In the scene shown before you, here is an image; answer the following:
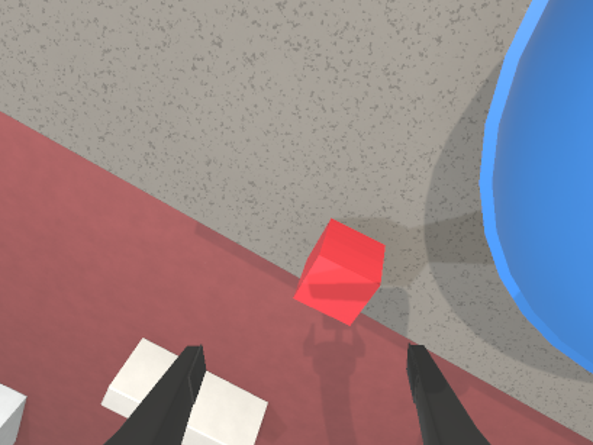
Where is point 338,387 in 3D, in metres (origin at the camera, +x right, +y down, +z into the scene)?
(0.139, 0.539, 1.465)

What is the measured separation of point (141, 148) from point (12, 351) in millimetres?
1974

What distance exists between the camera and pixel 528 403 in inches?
9.03

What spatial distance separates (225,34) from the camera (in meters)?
0.163

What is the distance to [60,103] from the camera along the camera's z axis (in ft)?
0.646

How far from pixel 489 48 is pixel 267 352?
140.2cm

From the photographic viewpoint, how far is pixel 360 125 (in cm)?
16.9

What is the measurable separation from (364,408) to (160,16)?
4.996 feet

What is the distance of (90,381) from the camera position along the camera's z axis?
1.793 metres

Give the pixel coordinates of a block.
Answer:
(341, 273)

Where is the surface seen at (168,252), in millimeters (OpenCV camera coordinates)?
(-367, 86, 1310)

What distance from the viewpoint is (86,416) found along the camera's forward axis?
6.404 feet

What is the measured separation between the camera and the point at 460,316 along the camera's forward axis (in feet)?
0.684

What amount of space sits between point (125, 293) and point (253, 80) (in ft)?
4.644

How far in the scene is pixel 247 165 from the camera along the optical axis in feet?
0.628
